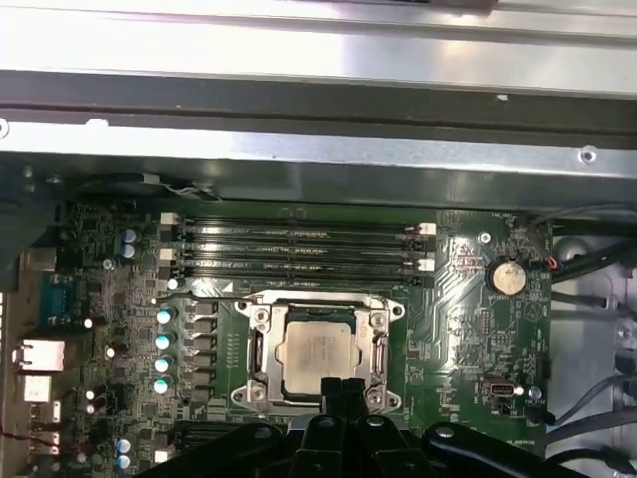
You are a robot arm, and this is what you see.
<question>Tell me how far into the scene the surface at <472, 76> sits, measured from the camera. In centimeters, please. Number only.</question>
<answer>27.1</answer>
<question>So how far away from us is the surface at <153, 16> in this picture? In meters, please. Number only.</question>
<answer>0.265</answer>
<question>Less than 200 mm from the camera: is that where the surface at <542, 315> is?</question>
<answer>no</answer>
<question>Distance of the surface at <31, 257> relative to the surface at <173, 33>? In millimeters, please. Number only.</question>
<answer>170</answer>
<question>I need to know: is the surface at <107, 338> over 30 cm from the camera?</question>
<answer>no</answer>
